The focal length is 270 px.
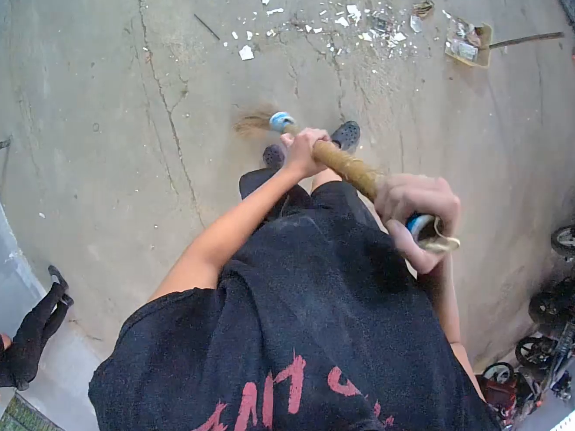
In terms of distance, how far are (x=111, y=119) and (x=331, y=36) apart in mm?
1158

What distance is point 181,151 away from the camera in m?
1.18

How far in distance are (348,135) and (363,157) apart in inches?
5.34

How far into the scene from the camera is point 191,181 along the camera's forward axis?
1.24 m

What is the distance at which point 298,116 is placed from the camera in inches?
44.29

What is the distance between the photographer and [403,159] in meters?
1.18

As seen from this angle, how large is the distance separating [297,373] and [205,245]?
0.22 meters

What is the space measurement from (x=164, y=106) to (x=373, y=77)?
0.97 m

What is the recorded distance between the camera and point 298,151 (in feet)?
1.46

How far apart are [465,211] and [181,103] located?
161.7 centimetres

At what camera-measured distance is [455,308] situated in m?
0.28

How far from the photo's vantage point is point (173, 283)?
0.28m

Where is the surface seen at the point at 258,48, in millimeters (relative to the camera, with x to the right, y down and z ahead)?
(-113, -722, 986)

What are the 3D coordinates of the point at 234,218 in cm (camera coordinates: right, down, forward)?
(-7.1, 0.3, 35.4)

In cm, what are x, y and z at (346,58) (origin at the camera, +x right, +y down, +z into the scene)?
(26.6, -68.3, 99.8)

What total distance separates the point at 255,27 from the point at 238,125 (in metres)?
0.46

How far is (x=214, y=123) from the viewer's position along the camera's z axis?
1.12 m

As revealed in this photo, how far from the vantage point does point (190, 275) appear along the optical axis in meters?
0.29
